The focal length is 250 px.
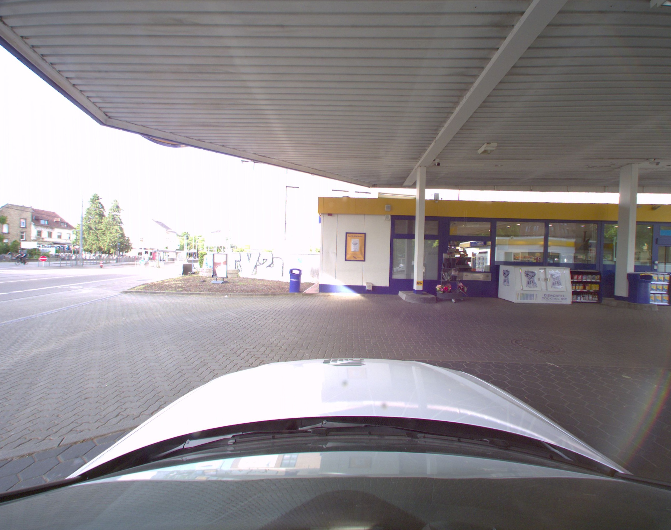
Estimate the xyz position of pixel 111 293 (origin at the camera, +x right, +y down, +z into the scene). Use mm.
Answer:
(-10477, 1330, 11494)

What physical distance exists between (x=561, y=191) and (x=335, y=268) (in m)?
10.0

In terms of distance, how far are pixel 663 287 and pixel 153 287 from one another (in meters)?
19.9

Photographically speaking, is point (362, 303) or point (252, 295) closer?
point (362, 303)

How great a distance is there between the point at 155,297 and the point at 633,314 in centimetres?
1546

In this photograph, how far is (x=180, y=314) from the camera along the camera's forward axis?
7.03 m

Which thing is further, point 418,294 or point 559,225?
point 559,225

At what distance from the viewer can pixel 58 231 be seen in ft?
222

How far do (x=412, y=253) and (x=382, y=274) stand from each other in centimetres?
137

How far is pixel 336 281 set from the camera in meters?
9.39

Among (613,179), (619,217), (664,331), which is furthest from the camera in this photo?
(613,179)

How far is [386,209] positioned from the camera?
910cm

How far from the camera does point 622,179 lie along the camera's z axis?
8333mm

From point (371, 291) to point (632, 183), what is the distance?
11353 millimetres

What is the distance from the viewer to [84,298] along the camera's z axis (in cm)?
994

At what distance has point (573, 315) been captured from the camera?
6.72 m

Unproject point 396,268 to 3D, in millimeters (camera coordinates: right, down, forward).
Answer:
(2117, 195, 9395)

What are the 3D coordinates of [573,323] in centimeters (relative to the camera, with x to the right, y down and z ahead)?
(559, 141, 602)

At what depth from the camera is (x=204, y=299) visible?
9.13m

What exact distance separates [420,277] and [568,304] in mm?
4841

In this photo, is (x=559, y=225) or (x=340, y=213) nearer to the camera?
(x=340, y=213)

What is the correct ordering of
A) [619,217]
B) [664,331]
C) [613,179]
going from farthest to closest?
[613,179], [619,217], [664,331]

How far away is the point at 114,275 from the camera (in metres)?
21.4
